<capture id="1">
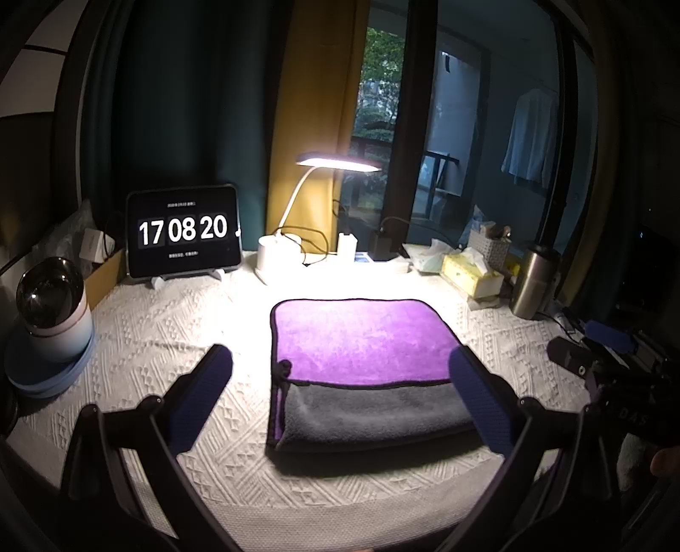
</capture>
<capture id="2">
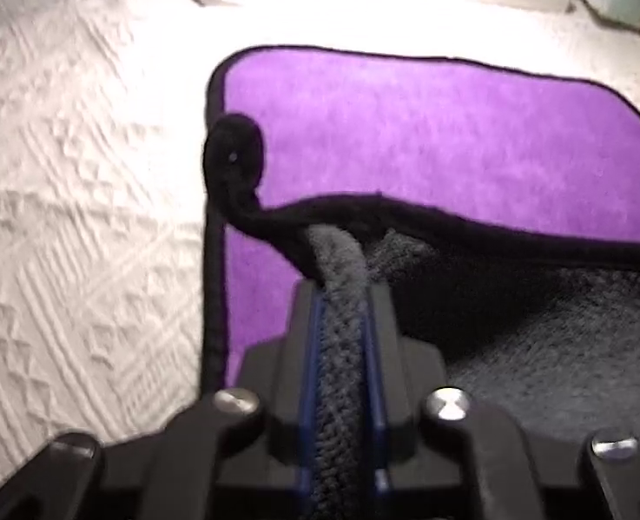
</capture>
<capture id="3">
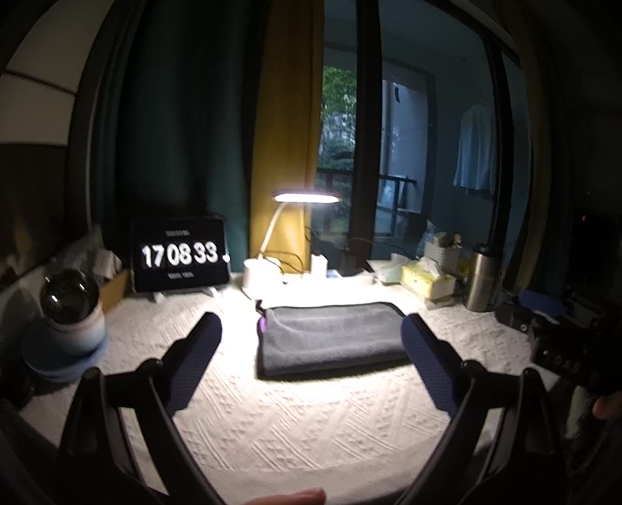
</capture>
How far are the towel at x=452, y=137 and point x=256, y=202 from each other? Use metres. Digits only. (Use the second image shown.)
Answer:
0.167
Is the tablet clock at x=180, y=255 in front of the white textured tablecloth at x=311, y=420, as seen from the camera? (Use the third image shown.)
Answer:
no
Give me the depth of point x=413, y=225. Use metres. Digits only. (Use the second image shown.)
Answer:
0.142
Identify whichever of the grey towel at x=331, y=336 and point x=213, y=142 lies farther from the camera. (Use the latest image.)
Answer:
point x=213, y=142
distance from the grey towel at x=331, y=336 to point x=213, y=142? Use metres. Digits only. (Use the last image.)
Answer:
0.514
